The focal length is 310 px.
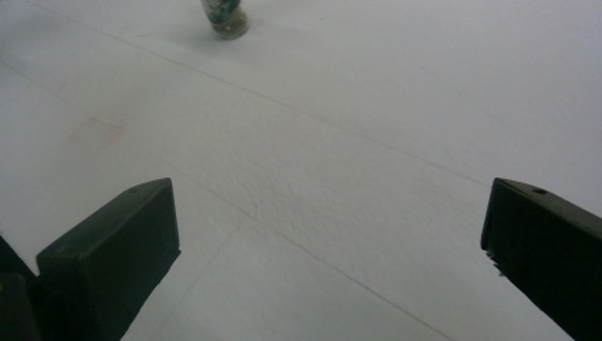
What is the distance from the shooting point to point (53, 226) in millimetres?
225

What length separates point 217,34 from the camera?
316mm

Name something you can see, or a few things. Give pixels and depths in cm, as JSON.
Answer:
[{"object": "counter", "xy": [341, 158], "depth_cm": 22.0}]

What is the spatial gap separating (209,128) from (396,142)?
0.148 meters

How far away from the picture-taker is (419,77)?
251mm

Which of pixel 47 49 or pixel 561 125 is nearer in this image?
pixel 561 125

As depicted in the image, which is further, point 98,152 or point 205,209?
point 98,152

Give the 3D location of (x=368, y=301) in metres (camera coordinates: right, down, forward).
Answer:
(0.037, 0.072, 0.168)

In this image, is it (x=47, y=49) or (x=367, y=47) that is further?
(x=47, y=49)

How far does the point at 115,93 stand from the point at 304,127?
0.195 meters

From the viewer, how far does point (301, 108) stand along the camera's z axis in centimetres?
25.1

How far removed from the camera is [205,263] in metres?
0.193

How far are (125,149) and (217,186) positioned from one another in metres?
0.096

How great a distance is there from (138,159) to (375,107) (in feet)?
0.634

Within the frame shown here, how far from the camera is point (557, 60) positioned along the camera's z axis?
24.0cm

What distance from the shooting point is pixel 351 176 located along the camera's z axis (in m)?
0.211

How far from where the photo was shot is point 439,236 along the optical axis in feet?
0.596

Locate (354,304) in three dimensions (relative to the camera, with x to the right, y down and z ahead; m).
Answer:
(0.029, 0.074, 0.169)
